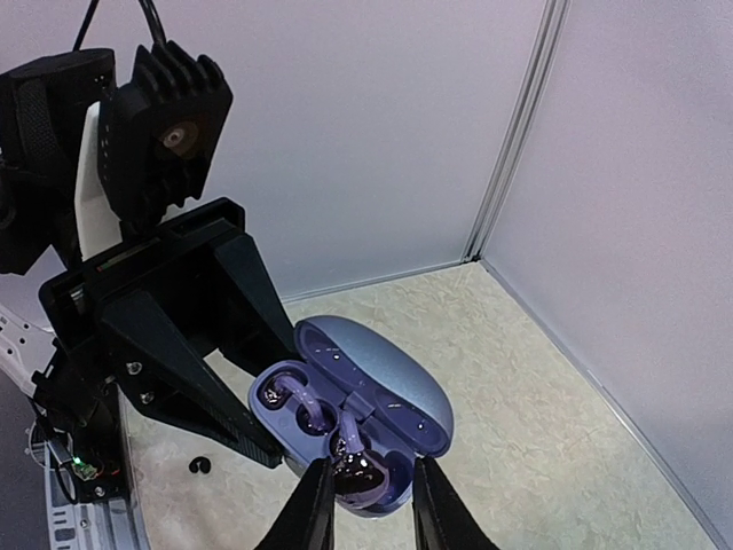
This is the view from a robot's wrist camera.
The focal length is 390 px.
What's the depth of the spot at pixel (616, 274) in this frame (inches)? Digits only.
22.3
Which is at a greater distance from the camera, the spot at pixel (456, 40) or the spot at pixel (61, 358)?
spot at pixel (456, 40)
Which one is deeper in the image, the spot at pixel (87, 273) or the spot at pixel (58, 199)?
spot at pixel (58, 199)
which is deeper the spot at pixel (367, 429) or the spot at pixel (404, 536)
spot at pixel (404, 536)
